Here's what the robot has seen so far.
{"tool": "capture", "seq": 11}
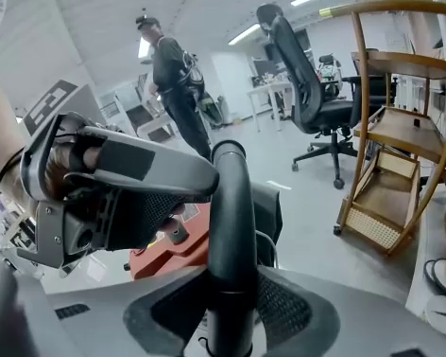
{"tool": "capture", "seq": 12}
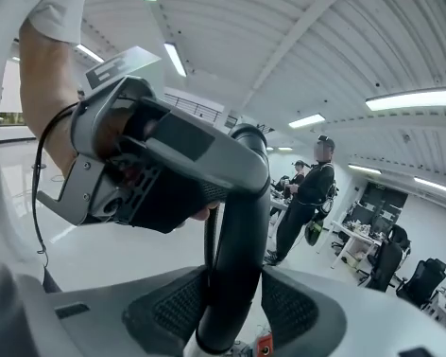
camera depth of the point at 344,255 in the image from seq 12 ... 238.8 cm
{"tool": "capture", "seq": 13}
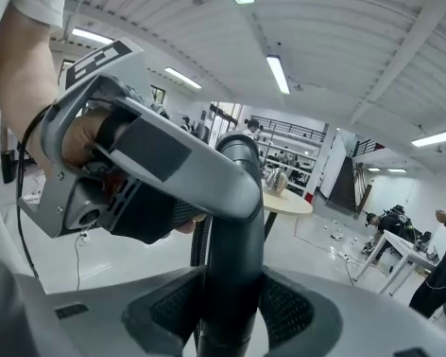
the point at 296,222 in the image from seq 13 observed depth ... 256.0 cm
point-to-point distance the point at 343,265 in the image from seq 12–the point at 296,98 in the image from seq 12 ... 377.4 cm
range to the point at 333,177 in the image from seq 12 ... 127.9 cm
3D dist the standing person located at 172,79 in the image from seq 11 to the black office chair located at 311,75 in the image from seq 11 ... 106.2 cm
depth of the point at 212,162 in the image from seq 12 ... 8.8 cm
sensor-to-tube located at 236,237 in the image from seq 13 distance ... 8.6 cm
